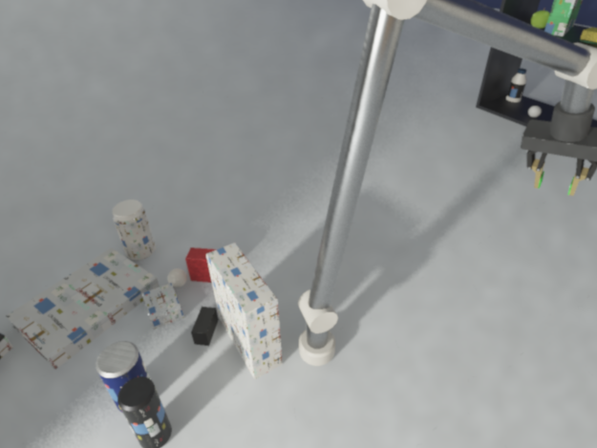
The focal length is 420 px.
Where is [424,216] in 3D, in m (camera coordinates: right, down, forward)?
(0.340, -0.022, 1.136)

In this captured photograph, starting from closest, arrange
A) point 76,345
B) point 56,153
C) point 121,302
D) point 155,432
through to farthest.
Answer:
1. point 155,432
2. point 76,345
3. point 121,302
4. point 56,153

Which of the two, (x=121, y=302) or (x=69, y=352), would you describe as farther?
(x=121, y=302)

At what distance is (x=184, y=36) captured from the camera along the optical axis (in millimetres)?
2568

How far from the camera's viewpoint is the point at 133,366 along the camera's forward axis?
26.39 inches

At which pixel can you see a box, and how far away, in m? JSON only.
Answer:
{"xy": [246, 309], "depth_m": 0.667}

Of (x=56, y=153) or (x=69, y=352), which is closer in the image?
(x=69, y=352)

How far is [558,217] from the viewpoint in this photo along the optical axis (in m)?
1.123

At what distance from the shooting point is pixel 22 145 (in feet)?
4.908

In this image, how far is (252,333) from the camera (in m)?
0.698

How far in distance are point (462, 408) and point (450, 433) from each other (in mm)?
52

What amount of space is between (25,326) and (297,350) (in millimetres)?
544

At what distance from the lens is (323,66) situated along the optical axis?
6.832 ft

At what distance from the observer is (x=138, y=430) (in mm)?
638

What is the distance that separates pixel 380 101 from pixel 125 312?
695 mm

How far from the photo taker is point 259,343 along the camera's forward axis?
28.47 inches

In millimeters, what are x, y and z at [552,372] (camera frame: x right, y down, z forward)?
(461, 268, 782)

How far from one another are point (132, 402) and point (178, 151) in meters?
0.992
